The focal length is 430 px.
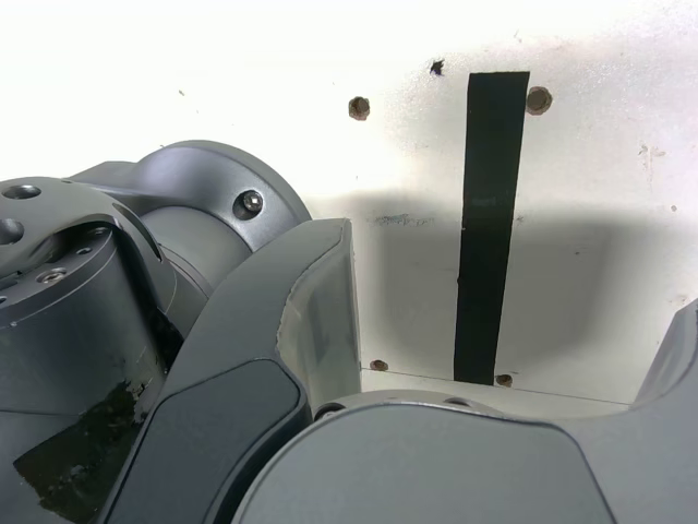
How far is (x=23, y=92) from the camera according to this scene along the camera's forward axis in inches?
7.91

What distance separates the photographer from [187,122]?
0.187 metres

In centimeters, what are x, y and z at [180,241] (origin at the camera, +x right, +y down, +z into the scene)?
(-6.2, -0.8, 16.1)

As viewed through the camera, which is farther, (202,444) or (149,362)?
(149,362)

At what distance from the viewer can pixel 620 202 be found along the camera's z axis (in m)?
0.158

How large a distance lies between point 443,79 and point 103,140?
0.526 ft

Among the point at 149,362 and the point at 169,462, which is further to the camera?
the point at 149,362

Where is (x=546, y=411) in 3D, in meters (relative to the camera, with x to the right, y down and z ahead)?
(0.105, 0.077, 0.220)

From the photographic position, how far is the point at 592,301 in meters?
0.181

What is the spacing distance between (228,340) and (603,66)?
0.474ft

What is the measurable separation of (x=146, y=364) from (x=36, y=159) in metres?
0.163

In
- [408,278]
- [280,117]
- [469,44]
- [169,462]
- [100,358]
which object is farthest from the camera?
[408,278]

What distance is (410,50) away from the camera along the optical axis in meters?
0.150

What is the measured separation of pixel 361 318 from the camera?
21.9cm

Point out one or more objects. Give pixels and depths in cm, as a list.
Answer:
- strip [490, 219]: 17.5 cm

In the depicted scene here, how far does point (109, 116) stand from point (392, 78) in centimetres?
13.2

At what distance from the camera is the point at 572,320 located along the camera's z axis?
18.8cm

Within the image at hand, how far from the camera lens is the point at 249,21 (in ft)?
0.521
